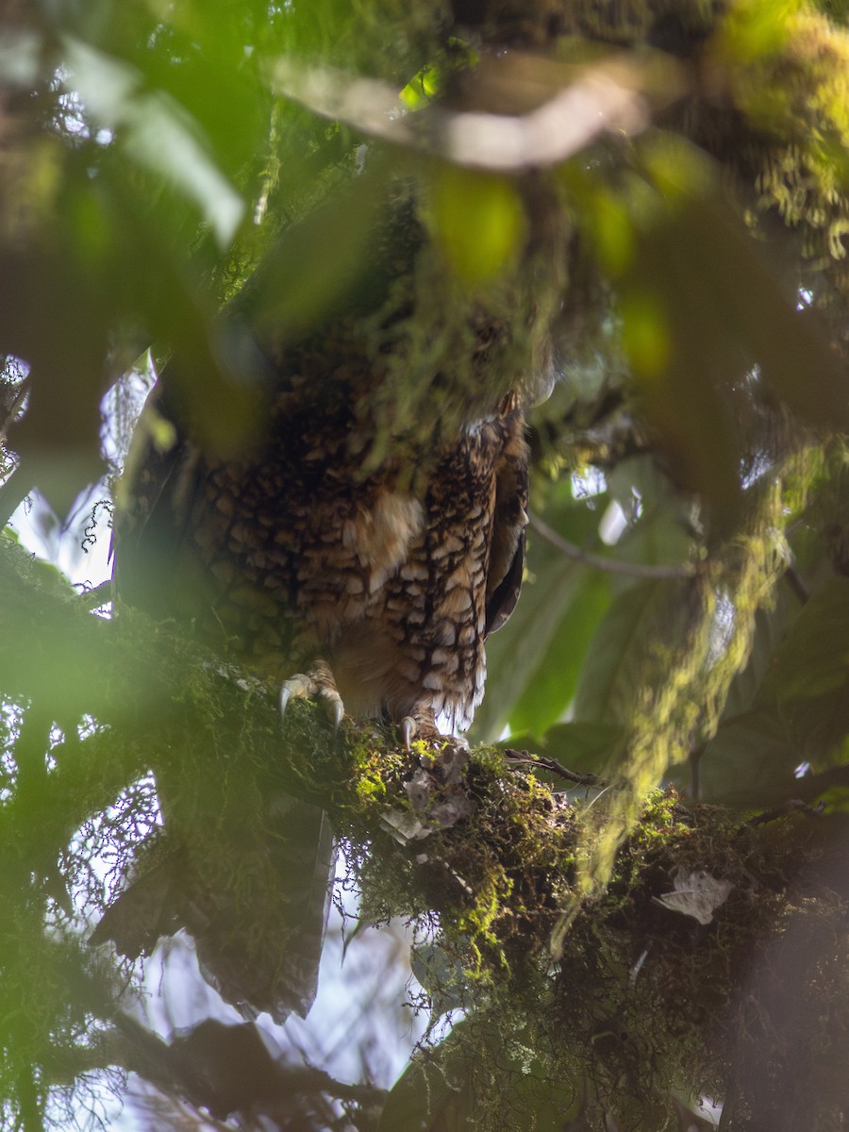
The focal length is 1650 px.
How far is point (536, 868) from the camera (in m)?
0.726
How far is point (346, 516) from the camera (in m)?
0.810
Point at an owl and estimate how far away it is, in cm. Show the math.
Location: (327, 561)
Edges: (276, 1014), (361, 307)
Apparent size = √((361 − 276)² + (1014 − 307)²) = 712 px
True size ≈ 35.8 cm
Depth = focal length × true size ÷ apparent size = 1650 × 35.8 ÷ 712 = 83.0 cm
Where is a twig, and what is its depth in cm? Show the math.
Location: (607, 561)
Edges: (531, 526), (691, 576)
Apparent size = √((691 − 531)² + (576 − 526)²) = 168 px
True size ≈ 9.8 cm
Depth = focal length × true size ÷ apparent size = 1650 × 9.8 ÷ 168 = 96.3 cm
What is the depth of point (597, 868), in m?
0.688
